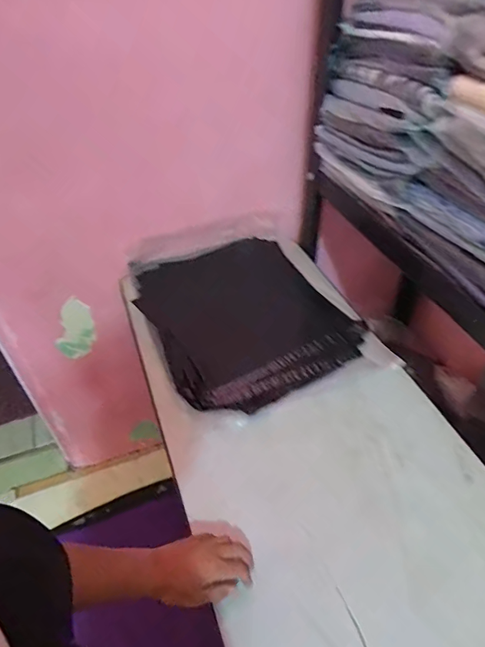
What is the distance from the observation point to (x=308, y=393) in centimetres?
77.6

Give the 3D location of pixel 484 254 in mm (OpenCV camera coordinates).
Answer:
(330, -94, 603)

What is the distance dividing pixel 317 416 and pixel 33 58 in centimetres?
61.5

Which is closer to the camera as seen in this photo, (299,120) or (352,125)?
(352,125)

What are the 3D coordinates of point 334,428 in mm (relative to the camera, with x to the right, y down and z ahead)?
(153, 174, 737)

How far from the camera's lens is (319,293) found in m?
0.952

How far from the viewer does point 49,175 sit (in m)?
0.623

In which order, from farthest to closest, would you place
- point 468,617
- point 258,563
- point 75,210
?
point 75,210 → point 258,563 → point 468,617

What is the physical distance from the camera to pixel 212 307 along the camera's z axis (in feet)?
2.968

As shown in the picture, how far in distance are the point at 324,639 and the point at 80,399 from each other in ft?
3.132

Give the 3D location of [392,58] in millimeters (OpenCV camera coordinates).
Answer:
(225, -397, 661)

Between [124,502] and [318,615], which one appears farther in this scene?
[124,502]

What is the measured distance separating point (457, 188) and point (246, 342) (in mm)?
454

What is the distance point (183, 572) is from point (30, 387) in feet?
3.019

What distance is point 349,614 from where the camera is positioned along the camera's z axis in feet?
1.859

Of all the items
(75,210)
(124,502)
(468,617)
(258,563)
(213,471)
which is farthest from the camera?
(124,502)

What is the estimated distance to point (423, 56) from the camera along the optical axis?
608 mm

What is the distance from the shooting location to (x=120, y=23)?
0.518m

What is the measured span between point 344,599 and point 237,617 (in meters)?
0.141

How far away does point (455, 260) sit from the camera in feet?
2.137

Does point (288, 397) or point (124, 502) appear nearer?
point (288, 397)

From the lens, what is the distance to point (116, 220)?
848 millimetres

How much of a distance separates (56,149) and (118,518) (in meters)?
1.159
